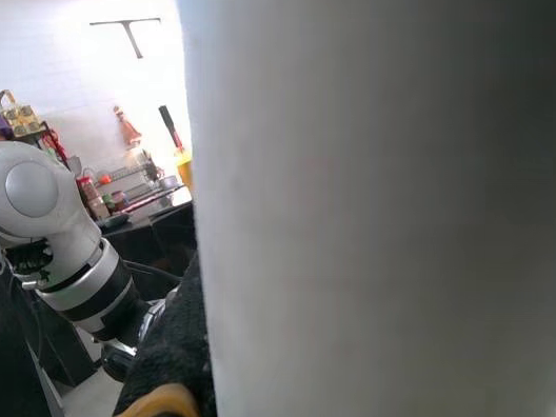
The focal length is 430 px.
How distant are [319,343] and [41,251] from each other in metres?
0.318

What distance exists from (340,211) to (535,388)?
0.136 ft

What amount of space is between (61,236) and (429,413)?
0.320m

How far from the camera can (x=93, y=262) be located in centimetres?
34.8

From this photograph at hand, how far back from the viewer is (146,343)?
2.71 inches

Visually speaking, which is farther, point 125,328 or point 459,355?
point 125,328

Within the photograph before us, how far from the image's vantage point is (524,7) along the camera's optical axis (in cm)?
4.1

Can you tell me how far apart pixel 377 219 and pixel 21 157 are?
0.308 meters

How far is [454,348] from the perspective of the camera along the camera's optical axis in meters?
0.054

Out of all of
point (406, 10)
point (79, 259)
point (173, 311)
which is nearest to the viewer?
point (406, 10)

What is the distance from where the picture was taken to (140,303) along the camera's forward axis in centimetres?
37.6

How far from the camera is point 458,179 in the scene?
4.4 cm

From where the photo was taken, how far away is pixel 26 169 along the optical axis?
0.955ft

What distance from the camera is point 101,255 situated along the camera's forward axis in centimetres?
35.6

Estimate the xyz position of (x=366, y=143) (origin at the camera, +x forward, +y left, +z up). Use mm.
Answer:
(45, -9, 7)

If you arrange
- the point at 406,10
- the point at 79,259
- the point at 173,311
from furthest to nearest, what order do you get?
the point at 79,259
the point at 173,311
the point at 406,10

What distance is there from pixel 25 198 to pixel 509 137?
0.313m

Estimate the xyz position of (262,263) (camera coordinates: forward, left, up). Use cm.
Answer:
(5.3, 0.2, -0.7)

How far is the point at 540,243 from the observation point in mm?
48

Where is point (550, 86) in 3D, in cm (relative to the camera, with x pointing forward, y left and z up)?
(4.2, -2.8, 1.2)

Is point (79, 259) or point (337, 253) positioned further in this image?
point (79, 259)

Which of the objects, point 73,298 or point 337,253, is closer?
point 337,253

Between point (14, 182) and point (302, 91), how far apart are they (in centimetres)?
29.8
